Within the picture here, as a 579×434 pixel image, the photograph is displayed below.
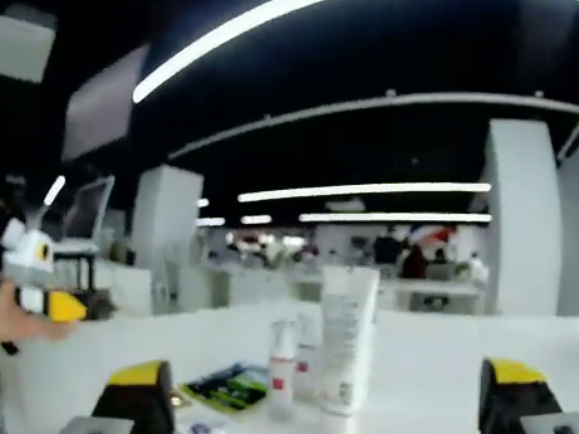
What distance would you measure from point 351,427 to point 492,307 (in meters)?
2.527

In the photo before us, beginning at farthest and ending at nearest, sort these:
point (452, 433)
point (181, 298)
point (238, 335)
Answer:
point (181, 298)
point (238, 335)
point (452, 433)

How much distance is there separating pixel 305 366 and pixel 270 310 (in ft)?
2.309

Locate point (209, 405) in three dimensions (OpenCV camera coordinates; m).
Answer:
(-0.112, 0.232, 0.267)

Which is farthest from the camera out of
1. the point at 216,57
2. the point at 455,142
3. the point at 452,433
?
the point at 455,142

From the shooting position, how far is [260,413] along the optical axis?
0.263 metres

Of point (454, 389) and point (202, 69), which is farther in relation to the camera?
point (202, 69)

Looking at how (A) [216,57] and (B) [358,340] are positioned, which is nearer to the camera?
(B) [358,340]

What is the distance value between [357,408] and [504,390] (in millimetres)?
217

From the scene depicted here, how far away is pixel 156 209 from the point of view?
3.722m

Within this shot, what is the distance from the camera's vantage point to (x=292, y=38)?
199.0cm

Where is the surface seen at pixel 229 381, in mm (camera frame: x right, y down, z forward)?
(-100, 243, 342)

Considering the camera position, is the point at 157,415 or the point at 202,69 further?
the point at 202,69

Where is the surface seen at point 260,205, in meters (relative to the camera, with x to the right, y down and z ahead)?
(-0.538, -0.214, 4.959)

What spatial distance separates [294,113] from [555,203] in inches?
118.77

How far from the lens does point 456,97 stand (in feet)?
6.724

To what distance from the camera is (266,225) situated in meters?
4.791

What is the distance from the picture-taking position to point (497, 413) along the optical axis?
0.047 metres

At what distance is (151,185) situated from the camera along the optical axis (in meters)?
3.991

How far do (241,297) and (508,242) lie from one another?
2940mm

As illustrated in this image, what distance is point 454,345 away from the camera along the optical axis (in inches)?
20.44

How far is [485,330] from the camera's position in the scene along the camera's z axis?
0.622m

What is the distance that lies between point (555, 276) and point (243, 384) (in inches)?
107.28
